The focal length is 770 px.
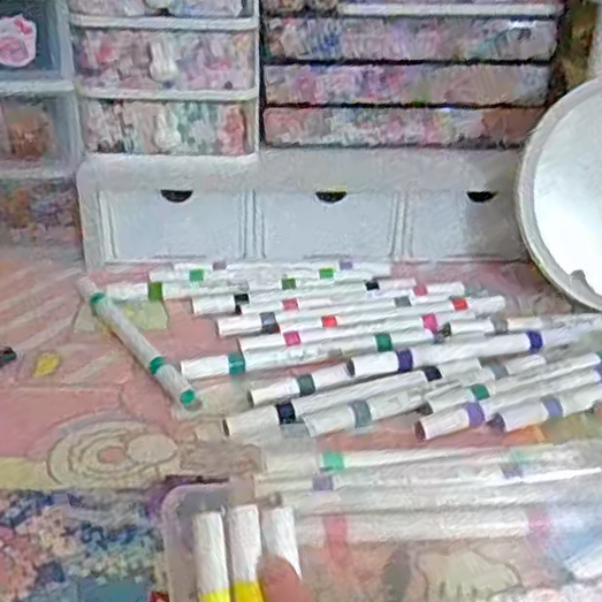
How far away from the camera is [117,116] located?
56.4 centimetres

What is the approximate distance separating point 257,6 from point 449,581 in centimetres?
40.2

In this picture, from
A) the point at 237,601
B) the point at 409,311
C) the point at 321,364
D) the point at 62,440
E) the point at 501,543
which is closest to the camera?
the point at 237,601

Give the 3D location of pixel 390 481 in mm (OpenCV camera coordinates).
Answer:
(44, 90, 388)

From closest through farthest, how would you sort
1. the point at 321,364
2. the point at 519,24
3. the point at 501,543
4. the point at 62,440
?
the point at 501,543 → the point at 62,440 → the point at 321,364 → the point at 519,24

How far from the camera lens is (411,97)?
0.608m

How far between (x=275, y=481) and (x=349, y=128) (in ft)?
1.066

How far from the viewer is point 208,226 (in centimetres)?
60.0

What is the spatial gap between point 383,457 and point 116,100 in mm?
327

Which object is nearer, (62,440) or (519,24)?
(62,440)

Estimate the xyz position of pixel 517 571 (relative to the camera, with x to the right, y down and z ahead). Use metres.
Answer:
(0.097, 0.122, 0.354)

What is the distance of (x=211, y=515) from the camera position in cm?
31.5

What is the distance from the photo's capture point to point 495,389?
18.07 inches

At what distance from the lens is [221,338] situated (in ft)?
1.646

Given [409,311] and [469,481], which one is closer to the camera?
[469,481]

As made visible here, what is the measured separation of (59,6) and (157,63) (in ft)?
0.253

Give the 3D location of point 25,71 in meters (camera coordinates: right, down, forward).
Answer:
(-0.200, -0.167, 0.553)

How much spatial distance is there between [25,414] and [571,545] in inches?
11.68

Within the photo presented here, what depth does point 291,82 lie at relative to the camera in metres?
0.591

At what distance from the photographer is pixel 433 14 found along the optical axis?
57.9 centimetres

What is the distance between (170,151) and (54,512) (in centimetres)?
29.4

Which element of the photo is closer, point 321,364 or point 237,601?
point 237,601

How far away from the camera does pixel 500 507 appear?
0.378 meters
